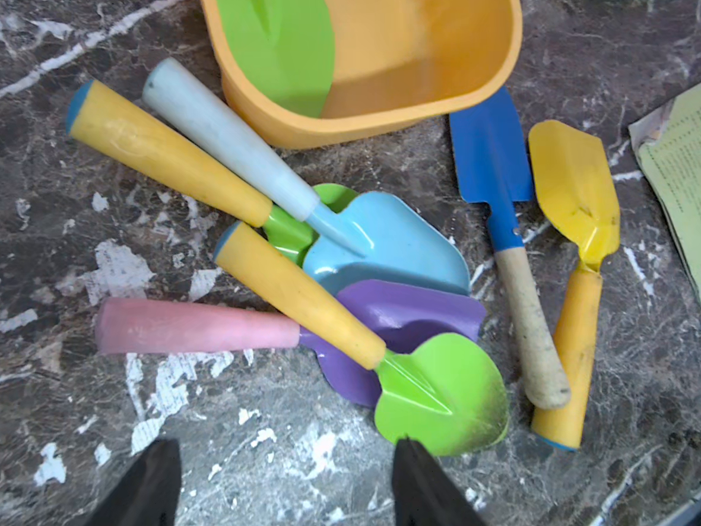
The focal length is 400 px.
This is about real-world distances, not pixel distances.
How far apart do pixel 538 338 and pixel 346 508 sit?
0.148 m

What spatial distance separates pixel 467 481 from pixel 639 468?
0.138 meters

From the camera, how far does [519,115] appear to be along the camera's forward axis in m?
0.305

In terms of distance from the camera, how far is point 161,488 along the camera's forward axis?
81 millimetres

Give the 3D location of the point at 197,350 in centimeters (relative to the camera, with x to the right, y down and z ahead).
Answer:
(-7.8, 4.1, 19.5)

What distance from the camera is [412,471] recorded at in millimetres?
88

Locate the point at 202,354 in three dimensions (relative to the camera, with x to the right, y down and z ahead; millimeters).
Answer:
(-82, 47, 213)

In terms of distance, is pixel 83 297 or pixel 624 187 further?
pixel 624 187

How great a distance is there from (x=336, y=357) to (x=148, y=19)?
0.693ft

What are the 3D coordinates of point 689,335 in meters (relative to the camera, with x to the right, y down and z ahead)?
(0.250, 0.049, 0.352)

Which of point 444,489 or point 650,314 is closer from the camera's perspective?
point 444,489

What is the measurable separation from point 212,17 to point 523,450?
0.301 meters

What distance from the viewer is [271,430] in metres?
0.226

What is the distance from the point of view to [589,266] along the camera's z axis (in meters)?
0.288

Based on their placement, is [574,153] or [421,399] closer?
[421,399]

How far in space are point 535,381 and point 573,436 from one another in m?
0.038

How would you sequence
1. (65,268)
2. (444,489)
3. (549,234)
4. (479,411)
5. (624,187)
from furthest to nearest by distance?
(624,187), (549,234), (479,411), (65,268), (444,489)

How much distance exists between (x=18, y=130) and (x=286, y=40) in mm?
156

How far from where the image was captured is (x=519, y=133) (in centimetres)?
30.0

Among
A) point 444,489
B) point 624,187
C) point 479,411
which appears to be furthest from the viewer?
point 624,187

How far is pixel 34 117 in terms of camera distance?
18.3cm

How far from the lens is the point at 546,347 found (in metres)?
0.266

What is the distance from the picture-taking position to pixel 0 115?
177mm
